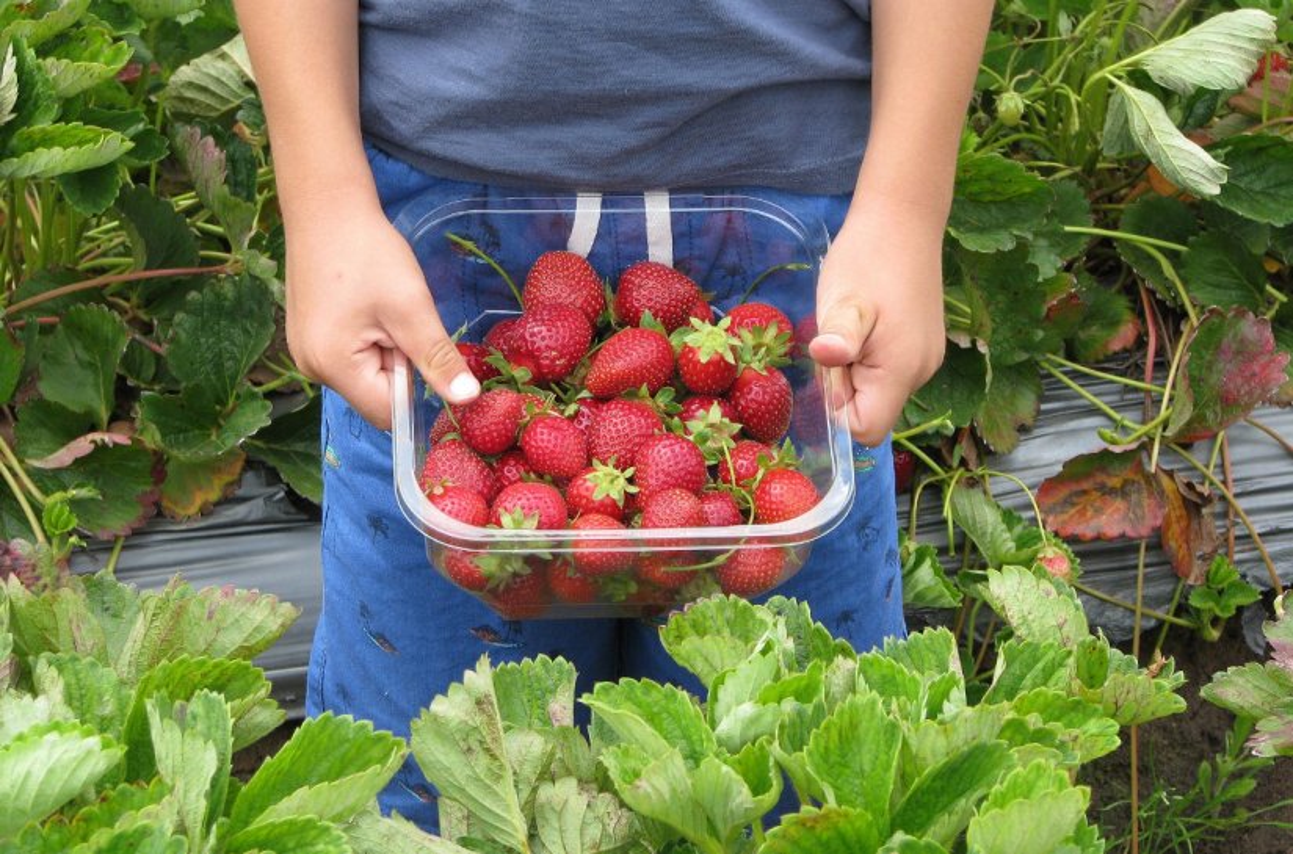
Is the red strawberry at (630, 364)'s width bigger than 5 cm?
[A] Yes [B] No
Answer: B
how far the green leaf at (470, 756) from the red strawberry at (630, 364)
[A] 25.5 cm [B] 17.1 cm
Answer: A
Could you tell me the width of the plastic container?
[A] 34.9 cm [B] 17.7 cm
Answer: B
checking depth order, the red strawberry at (630, 364) or the green leaf at (470, 756) nearer the camera?
[A] the red strawberry [B] the green leaf
Answer: B
